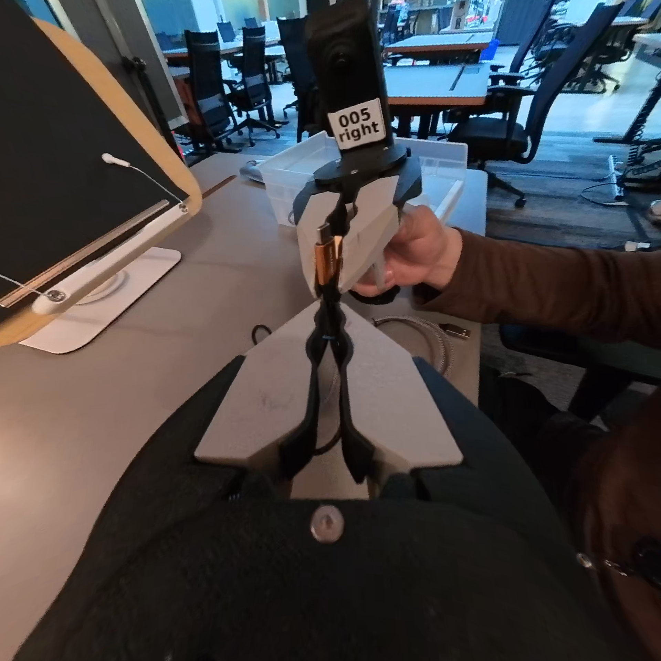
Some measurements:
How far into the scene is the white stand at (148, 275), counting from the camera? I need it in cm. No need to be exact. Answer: 43 centimetres
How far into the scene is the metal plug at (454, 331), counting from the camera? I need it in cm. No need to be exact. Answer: 32 centimetres
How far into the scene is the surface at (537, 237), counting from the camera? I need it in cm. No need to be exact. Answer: 177 centimetres
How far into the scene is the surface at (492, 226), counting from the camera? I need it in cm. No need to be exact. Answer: 189 centimetres
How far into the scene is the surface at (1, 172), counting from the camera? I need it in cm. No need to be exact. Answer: 26 centimetres
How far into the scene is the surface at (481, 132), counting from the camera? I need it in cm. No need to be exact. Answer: 175 centimetres
